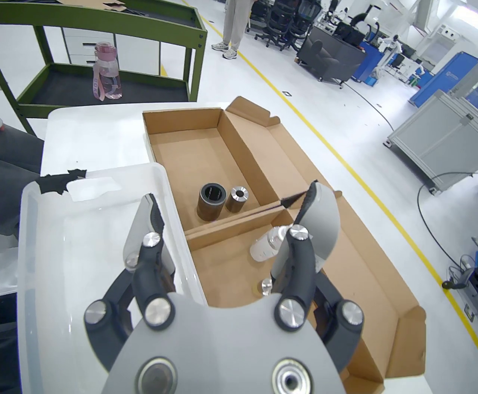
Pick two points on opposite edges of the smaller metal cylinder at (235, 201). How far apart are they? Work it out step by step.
Physical size ≈ 6.4 cm
Edges: (231, 212), (242, 186)
Apparent size = √((242 - 231)² + (212 - 186)²) = 28 px
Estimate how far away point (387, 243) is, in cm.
134.0
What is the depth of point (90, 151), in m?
0.404
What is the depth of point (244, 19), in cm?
223.9
